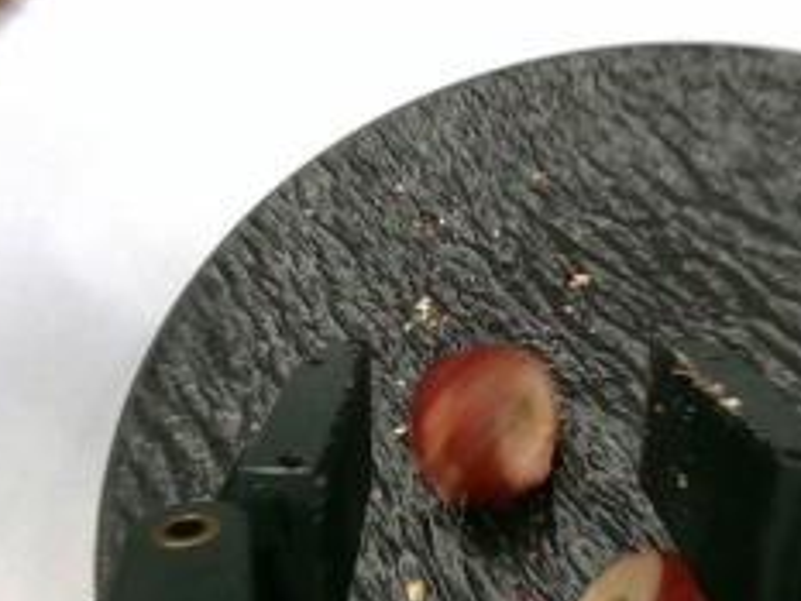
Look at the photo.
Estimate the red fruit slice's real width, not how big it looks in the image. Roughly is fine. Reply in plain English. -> About 1 inch across.
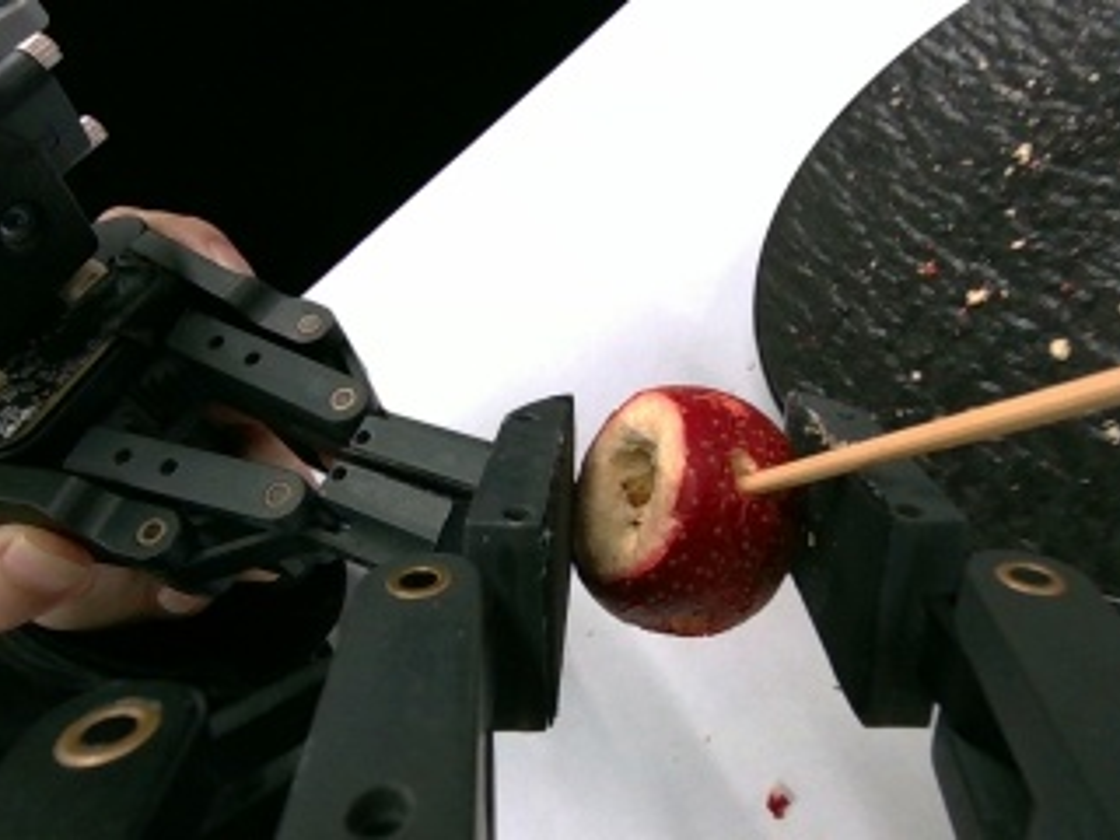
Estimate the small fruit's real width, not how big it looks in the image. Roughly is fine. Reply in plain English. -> About 1 inch across.
